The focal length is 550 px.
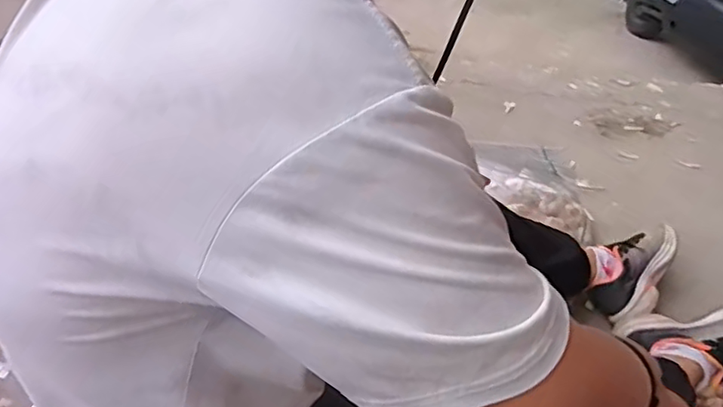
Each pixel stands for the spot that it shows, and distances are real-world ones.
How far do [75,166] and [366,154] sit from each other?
16.2cm

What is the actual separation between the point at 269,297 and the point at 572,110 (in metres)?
1.66

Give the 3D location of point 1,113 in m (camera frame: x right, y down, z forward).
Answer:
(-0.227, -0.057, 0.328)

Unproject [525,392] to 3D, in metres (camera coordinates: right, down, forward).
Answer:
(0.091, 0.106, 0.315)

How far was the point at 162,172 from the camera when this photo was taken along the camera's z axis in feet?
0.93

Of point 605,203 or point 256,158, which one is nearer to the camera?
point 256,158

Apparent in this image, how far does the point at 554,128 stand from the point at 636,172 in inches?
10.34

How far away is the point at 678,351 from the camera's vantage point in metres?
0.98

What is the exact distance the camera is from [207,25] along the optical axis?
26.6 centimetres

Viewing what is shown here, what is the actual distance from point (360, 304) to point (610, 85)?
6.136 feet

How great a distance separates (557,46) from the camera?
8.690ft

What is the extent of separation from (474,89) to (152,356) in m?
1.55

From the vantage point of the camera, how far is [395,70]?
272mm

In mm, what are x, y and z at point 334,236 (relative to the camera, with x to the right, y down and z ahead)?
(-14, 17, 284)

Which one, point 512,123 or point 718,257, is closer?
point 718,257

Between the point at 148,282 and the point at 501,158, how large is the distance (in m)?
1.32

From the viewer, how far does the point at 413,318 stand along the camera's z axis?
0.974 ft

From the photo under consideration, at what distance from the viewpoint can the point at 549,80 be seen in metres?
1.90

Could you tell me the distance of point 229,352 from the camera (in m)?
0.41

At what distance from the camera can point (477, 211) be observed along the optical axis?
299 mm

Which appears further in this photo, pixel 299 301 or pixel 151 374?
pixel 151 374

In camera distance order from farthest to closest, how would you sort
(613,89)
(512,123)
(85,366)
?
1. (613,89)
2. (512,123)
3. (85,366)

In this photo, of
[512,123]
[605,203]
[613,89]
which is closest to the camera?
[605,203]
